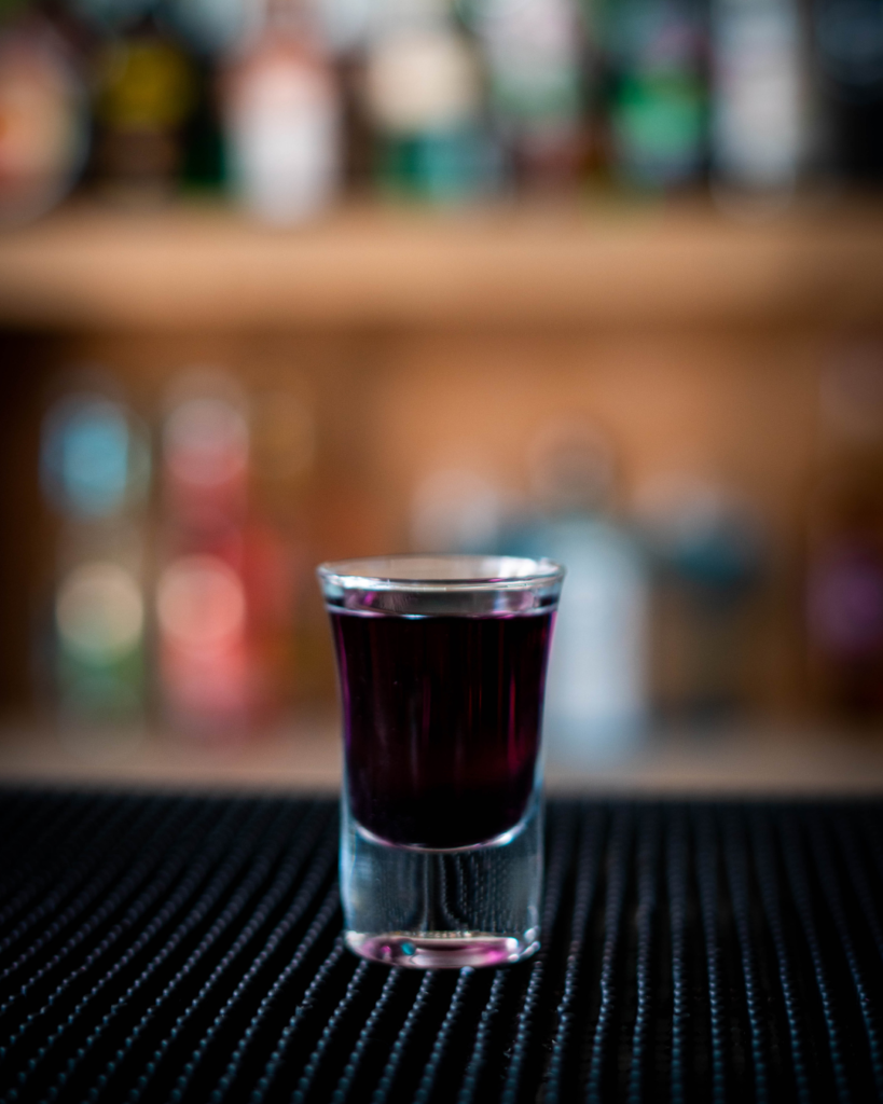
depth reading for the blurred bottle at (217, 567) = 5.3 ft
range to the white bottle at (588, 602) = 5.1 ft
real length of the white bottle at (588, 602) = 0.8 ft
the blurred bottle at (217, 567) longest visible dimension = 1.0 ft
